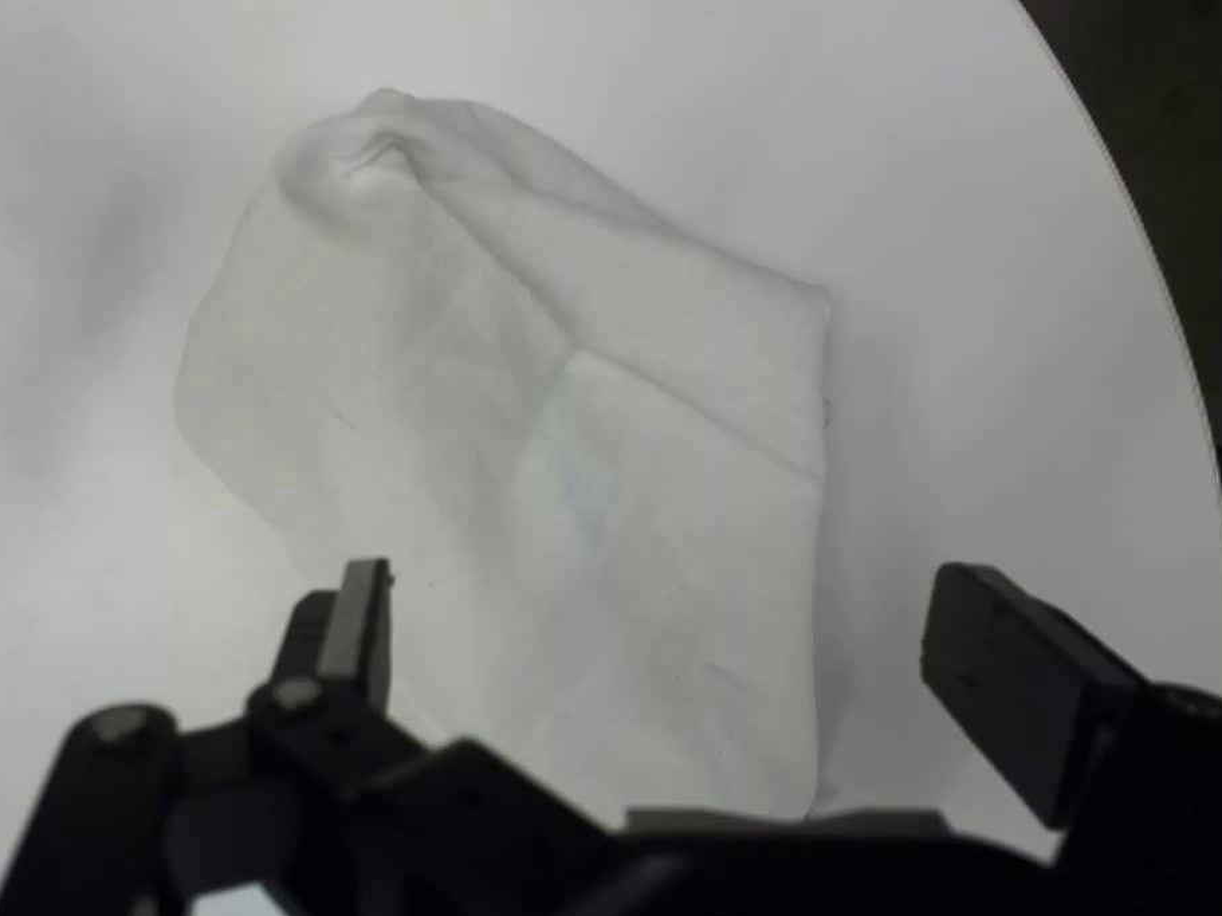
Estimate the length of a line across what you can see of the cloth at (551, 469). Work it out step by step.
Actual size ≈ 21.1 cm
Opposite edges: (207, 295), (812, 601)
Size in the image = √((812 − 207)² + (601 − 295)²) = 678 px
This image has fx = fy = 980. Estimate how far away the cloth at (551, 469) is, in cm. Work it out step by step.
Depth = focal length × actual size ÷ size in the image = 980 × 21.1 ÷ 678 = 30.5 cm
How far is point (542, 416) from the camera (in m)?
0.311
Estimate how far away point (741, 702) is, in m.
0.324
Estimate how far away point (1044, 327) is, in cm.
33.6
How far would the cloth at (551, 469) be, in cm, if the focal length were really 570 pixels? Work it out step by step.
Depth = focal length × actual size ÷ size in the image = 570 × 21.1 ÷ 678 = 17.7 cm
